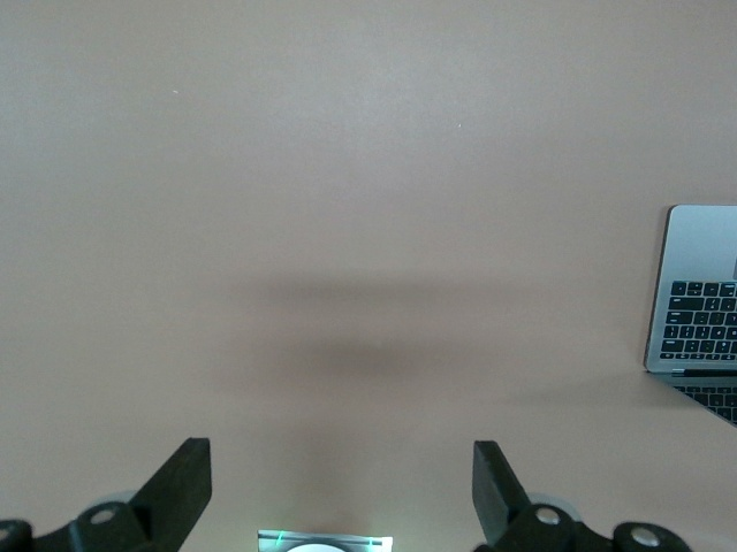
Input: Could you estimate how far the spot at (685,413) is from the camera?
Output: The depth is 580 mm.
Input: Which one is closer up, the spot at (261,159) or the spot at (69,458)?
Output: The spot at (261,159), by the look of it.
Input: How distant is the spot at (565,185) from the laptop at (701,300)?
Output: About 224 mm.
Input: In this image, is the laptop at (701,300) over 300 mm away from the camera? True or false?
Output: True.
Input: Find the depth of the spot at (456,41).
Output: Roughly 488 mm.
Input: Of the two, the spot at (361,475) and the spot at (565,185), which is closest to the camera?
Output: The spot at (565,185).
